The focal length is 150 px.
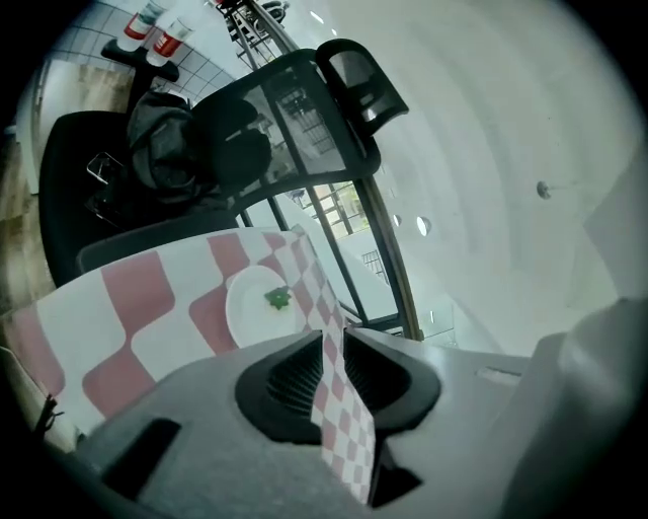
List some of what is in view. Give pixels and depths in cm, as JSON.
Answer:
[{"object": "plate", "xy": [257, 305], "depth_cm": 25.1}]

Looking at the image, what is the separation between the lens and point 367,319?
30.00 inches

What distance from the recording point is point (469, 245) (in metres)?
2.927

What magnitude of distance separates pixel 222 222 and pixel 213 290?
0.123 m

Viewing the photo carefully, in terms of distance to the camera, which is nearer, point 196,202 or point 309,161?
point 196,202

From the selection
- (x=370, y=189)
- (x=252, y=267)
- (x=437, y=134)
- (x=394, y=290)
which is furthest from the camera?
(x=437, y=134)

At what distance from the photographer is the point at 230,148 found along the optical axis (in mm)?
360

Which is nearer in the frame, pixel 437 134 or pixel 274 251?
pixel 274 251

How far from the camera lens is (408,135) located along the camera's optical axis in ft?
11.836

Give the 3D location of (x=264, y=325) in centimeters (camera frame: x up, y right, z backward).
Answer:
(-12.1, -11.0, -24.8)

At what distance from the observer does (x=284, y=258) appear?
0.376 m

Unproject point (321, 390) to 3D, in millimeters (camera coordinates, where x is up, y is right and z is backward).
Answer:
(-332, -13, -311)

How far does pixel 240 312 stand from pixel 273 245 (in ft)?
0.609

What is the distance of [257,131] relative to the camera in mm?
362

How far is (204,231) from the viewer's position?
196mm

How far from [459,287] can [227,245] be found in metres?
4.893

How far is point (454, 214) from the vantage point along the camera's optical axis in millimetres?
3220

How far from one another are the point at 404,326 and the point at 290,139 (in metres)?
0.915
